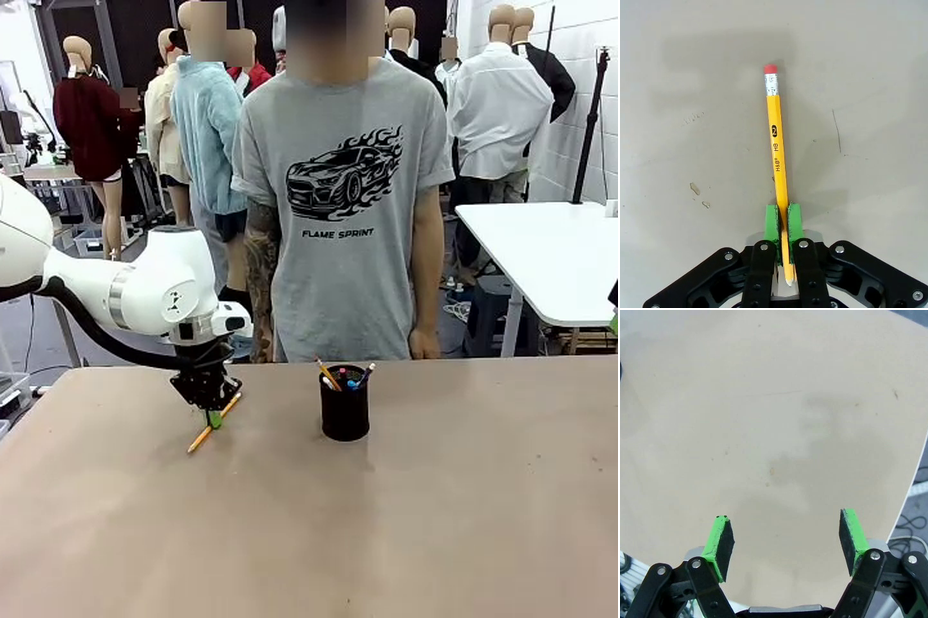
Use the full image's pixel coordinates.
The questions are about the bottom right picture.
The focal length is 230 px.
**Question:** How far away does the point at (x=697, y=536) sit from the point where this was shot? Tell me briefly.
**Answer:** Seen from the camera, the point at (x=697, y=536) lies at a depth of 390 millimeters.

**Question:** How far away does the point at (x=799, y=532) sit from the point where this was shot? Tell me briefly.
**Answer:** Seen from the camera, the point at (x=799, y=532) lies at a depth of 367 millimeters.

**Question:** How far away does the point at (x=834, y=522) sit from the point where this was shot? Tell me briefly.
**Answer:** Seen from the camera, the point at (x=834, y=522) lies at a depth of 358 millimeters.

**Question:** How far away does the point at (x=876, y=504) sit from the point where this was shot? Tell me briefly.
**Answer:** Seen from the camera, the point at (x=876, y=504) lies at a depth of 345 millimeters.

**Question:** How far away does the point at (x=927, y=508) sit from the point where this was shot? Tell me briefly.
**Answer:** Seen from the camera, the point at (x=927, y=508) lies at a depth of 1226 millimeters.

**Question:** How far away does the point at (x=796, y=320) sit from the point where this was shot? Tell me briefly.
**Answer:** Seen from the camera, the point at (x=796, y=320) lies at a depth of 309 millimeters.

